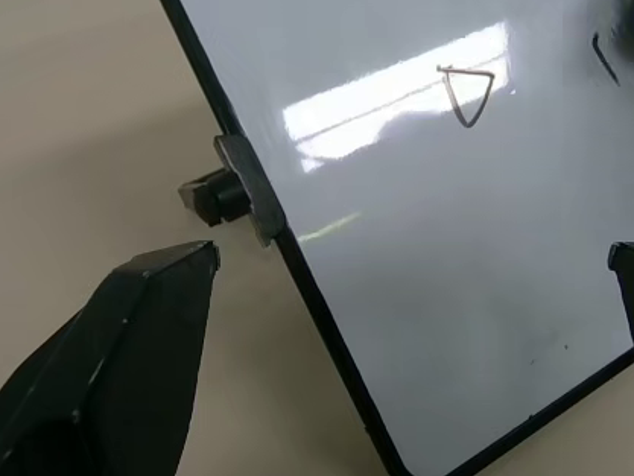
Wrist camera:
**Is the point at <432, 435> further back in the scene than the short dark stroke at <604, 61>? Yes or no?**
No

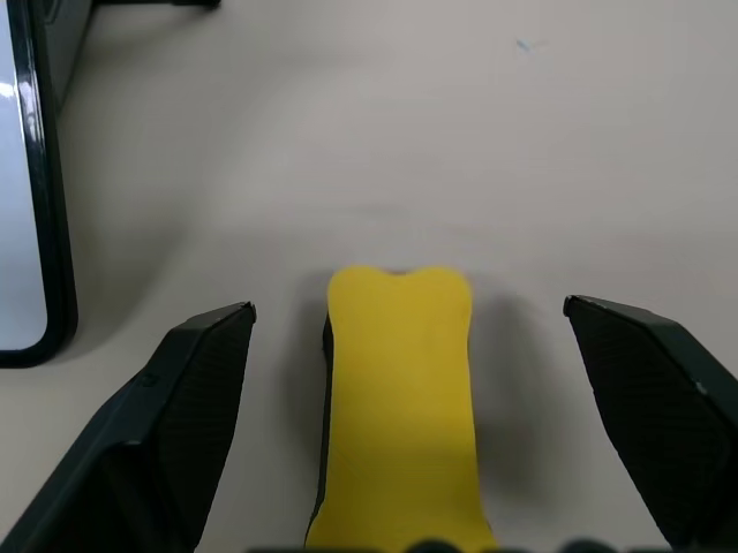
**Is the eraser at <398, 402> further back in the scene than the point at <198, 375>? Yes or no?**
Yes

